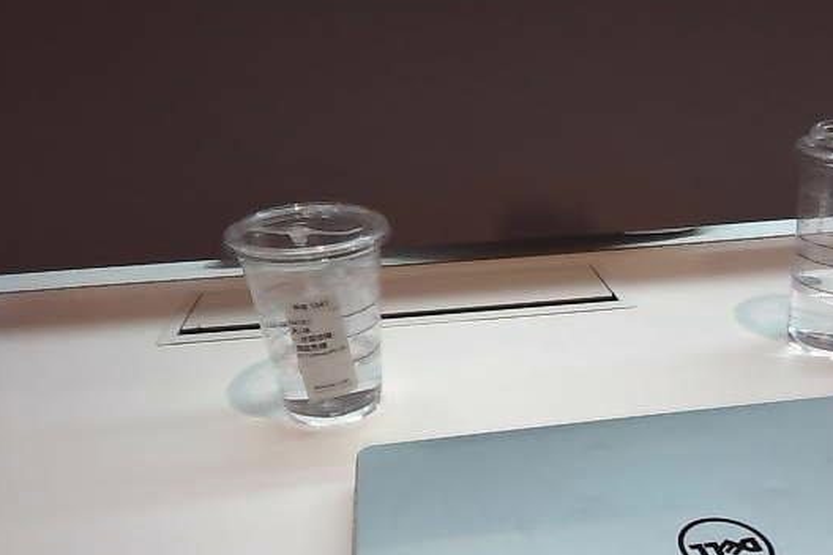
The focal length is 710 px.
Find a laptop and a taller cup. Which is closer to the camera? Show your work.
Laptop: at (776, 554), depth: about 31.3 cm
Taller cup: at (306, 254), depth: about 39.6 cm
Compare the depths: 31.3 < 39.6
Closer to the camera: laptop
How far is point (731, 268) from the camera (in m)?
0.690
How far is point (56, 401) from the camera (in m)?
0.497
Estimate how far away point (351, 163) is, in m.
0.666
